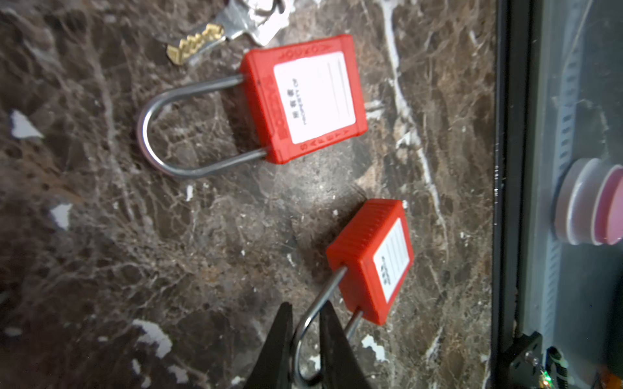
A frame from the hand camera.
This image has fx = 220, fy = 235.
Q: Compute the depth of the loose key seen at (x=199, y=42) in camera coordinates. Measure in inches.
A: 3.3 in
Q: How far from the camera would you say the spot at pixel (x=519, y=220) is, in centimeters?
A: 21.0 cm
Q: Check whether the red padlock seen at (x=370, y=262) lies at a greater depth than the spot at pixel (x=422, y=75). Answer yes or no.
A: no
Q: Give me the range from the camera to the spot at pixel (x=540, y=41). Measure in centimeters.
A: 17.6 cm
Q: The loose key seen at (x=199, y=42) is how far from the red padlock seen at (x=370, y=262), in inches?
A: 4.3 in
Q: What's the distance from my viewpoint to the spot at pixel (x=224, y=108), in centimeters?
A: 9.2 cm
